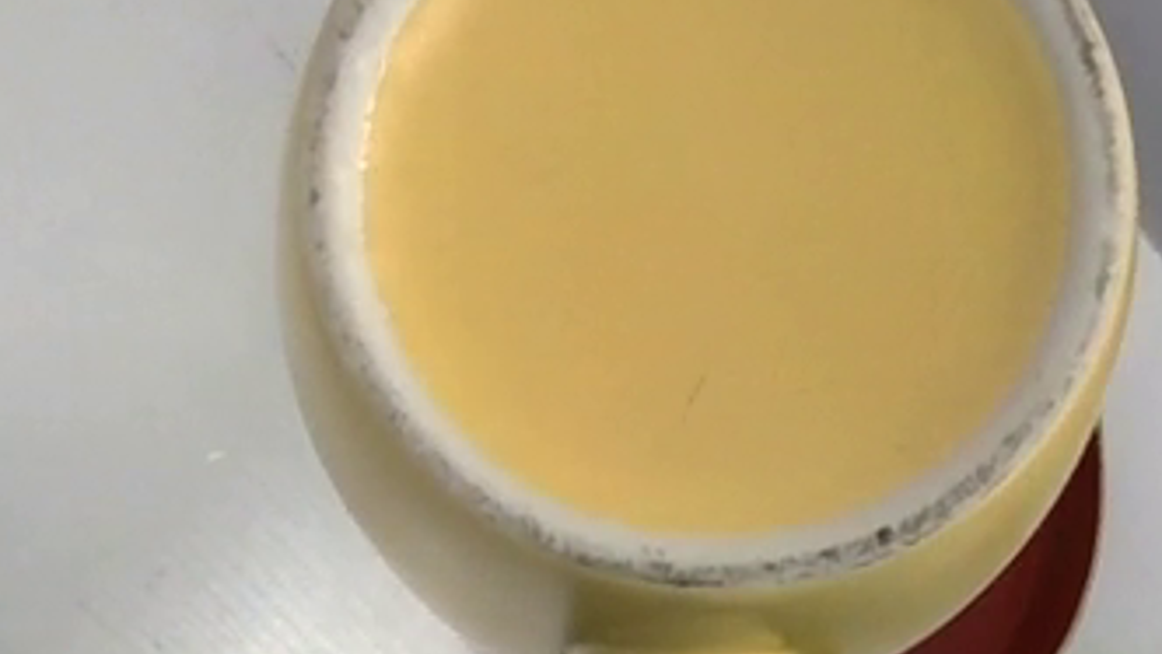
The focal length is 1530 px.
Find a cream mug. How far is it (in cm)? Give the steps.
Pixel: (708, 176)
Edges: (287, 143), (1008, 553)
Size in the image = √((1008 - 287)² + (553 - 143)²) = 829 px
Actual size ≈ 5.1 cm
Depth = focal length × actual size / size in the image = 1530 × 5.1 / 829 = 9.4 cm
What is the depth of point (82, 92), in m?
0.488
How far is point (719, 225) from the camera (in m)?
0.091
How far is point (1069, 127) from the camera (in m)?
0.092
